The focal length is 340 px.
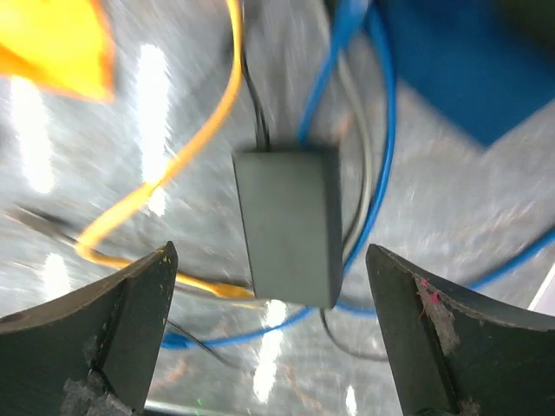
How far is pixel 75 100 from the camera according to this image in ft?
0.765

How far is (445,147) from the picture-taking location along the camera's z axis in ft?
0.732

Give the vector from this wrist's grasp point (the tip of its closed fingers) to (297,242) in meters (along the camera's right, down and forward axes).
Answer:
(0.016, 0.001, 0.076)

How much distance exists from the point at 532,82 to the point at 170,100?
22.1 centimetres

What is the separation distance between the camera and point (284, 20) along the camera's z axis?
0.202 meters

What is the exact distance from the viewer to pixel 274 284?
0.245m

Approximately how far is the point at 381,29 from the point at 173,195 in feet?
0.584

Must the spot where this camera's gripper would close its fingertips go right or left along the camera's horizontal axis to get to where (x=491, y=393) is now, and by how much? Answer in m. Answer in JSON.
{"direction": "right", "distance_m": 0.045}

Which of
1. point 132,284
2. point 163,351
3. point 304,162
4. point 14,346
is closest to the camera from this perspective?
point 14,346

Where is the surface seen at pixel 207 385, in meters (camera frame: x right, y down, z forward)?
(-0.068, 0.177, 0.337)

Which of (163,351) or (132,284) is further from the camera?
(163,351)

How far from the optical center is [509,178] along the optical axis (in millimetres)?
228

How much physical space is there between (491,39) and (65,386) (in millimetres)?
235

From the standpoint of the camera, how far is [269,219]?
22.5 cm

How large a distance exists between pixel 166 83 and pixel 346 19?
0.391 ft

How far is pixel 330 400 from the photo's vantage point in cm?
33.1

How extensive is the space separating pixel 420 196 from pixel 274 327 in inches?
6.47

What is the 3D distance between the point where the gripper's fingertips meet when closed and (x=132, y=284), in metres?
0.062

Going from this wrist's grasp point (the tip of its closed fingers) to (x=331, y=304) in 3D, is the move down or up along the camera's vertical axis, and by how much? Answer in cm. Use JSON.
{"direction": "down", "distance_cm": 4.7}

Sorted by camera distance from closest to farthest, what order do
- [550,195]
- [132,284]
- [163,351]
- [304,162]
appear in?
[132,284]
[304,162]
[550,195]
[163,351]

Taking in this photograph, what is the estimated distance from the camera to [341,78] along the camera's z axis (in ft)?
0.695

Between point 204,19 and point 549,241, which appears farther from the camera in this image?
point 549,241

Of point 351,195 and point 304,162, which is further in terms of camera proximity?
point 351,195

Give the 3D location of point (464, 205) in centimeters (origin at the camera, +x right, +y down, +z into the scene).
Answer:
(13.3, -0.2, 23.8)

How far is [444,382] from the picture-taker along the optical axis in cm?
8.4

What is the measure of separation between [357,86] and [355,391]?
276 millimetres

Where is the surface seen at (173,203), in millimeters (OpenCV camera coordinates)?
(-78, -4, 258)
